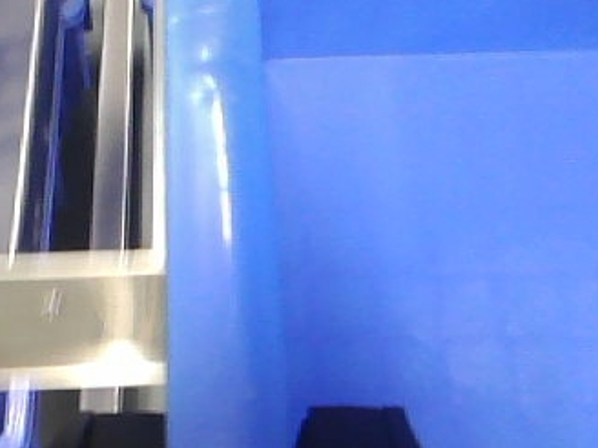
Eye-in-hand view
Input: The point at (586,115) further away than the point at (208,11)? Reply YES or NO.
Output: YES
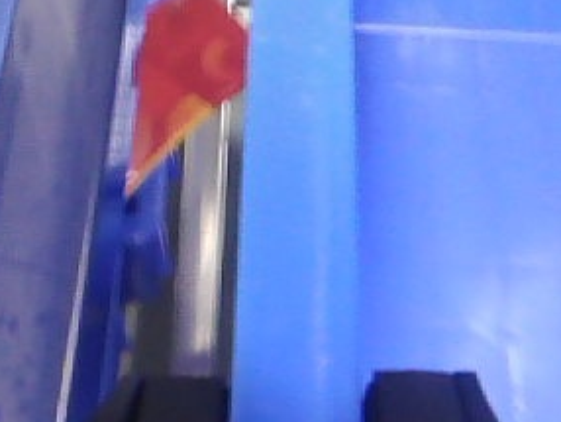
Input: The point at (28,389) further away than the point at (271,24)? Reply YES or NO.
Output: YES
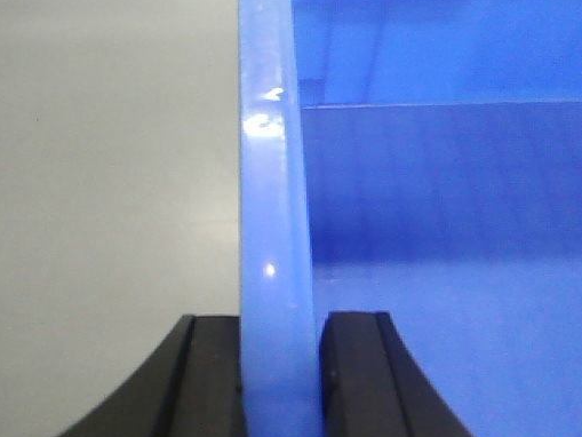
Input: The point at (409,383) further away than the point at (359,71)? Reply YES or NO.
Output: NO
